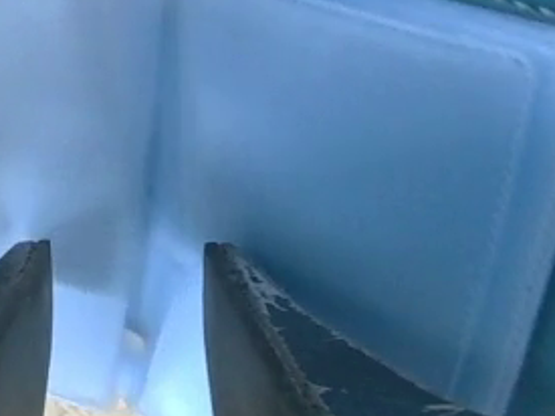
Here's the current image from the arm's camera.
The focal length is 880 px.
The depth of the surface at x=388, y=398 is 84 mm.
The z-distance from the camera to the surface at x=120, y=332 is 157 mm.
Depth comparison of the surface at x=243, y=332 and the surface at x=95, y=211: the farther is the surface at x=95, y=211.
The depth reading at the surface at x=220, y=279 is 120 mm.
